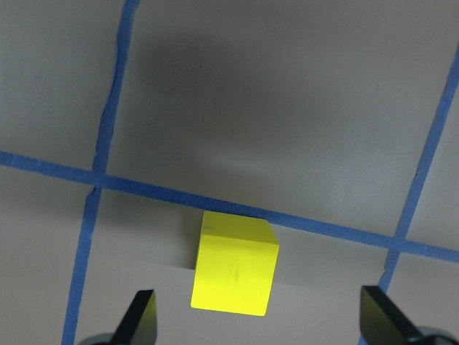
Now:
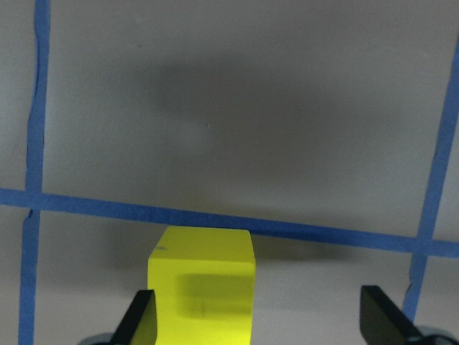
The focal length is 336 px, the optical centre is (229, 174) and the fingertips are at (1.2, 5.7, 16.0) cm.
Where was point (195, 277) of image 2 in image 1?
[234, 252]
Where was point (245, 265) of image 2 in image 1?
[272, 246]
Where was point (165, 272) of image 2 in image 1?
[213, 245]
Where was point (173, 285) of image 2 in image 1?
[217, 255]
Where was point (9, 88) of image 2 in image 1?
[89, 87]
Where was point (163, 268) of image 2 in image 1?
[211, 242]
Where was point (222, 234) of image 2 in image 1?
[248, 221]
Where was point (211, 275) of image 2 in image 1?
[246, 251]
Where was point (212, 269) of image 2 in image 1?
[247, 246]
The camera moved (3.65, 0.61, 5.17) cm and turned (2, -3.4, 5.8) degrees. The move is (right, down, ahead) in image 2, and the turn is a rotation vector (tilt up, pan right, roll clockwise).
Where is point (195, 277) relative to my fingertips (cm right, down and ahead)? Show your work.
Same point in image 1: (234, 252)
Lens distortion: small
Corrected for the turn = (234, 252) rotated by (-2, 3.4, -5.8) degrees = (263, 263)
Shift in x = 263 - 195 = 68 px
Pixels from centre = 263 - 229 = 34 px
Depth = (focal length * move right - pixels from centre * move ahead) / shift = (336 * 3.65 - 34 * 5.17) / 68 = (1226.4 - 175.78) / 68 = 1050.62 / 68 = 15.5 cm
Right of the camera = (x - centre x) * depth / focal length = (195 - 229) * 15.5 / 336 = -1.6 cm
Down from the camera = (y - centre y) * depth / focal length = (277 - 174) * 15.5 / 336 = 4.8 cm
Offset = (right, down, depth) - fingertips = (-1.6, 4.8, 15.5) - (1.2, 5.7, 16.0) = (-2.8, -0.9, -0.5) cm
Is that point where the fingertips would close? maybe
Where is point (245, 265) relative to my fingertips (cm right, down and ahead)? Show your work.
Same point in image 1: (272, 246)
Lens distortion: small
Corrected for the turn = (272, 246) rotated by (-2, 3.4, -5.8) degrees = (301, 253)
Shift in x = 301 - 245 = 56 px
Pixels from centre = 301 - 229 = 72 px
Depth = (focal length * move right - pixels from centre * move ahead) / shift = (336 * 3.65 - 72 * 5.17) / 56 = (1226.4 - 372.24) / 56 = 854.16 / 56 = 15.3 cm
Right of the camera = (x - centre x) * depth / focal length = (245 - 229) * 15.3 / 336 = 0.7 cm
Down from the camera = (y - centre y) * depth / focal length = (265 - 174) * 15.3 / 336 = 4.1 cm
Offset = (right, down, depth) - fingertips = (0.7, 4.1, 15.3) - (1.2, 5.7, 16.0) = (-0.5, -1.6, -0.7) cm
Is that point where the fingertips would close? maybe
